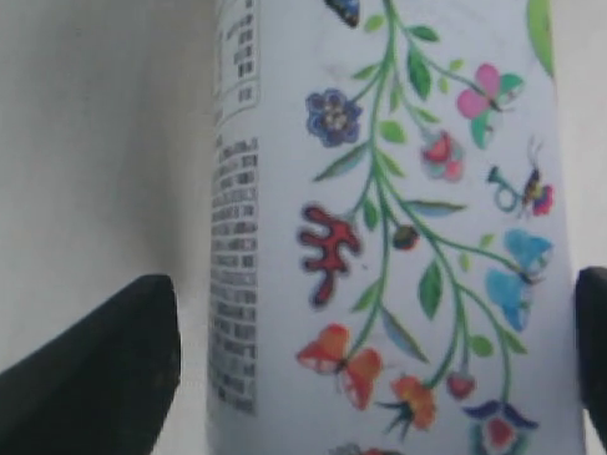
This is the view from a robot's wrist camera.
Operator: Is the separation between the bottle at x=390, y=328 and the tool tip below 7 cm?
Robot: Yes.
